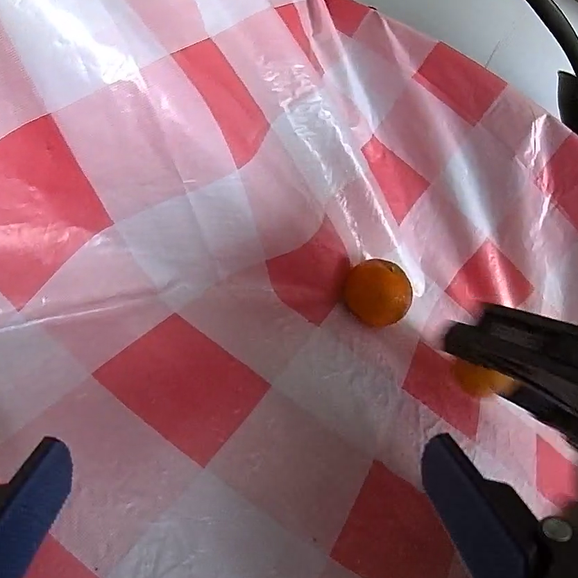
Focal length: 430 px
If the orange seen at (379,292) were slid straight up to the top edge of the photo, would it still be in the left half? no
If the photo were flipped horizontally, which side would the orange seen at (379,292) be on, left or right? left
